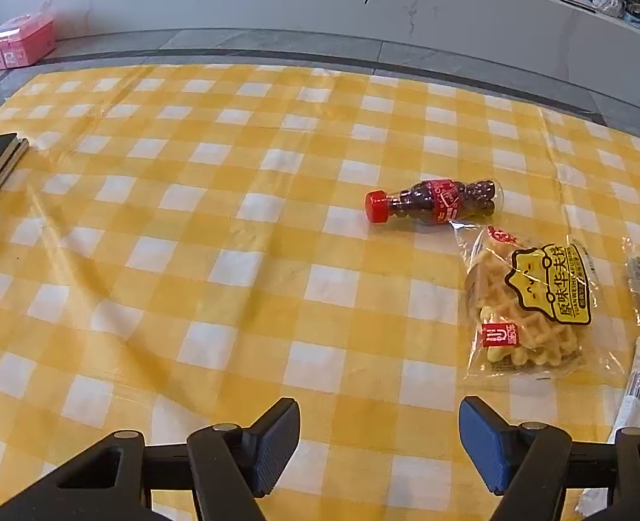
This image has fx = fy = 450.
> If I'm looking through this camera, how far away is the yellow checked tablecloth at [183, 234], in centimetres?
The depth is 30.7 centimetres.
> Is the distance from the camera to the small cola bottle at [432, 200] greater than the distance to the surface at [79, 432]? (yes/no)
yes
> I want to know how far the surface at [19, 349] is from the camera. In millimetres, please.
I'd estimate 247 millimetres.
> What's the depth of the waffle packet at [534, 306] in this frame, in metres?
It's about 0.236 metres away.
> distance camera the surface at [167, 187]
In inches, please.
That's 13.3 inches.
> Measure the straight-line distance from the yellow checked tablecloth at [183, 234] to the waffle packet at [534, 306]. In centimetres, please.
It's about 23.2 centimetres.
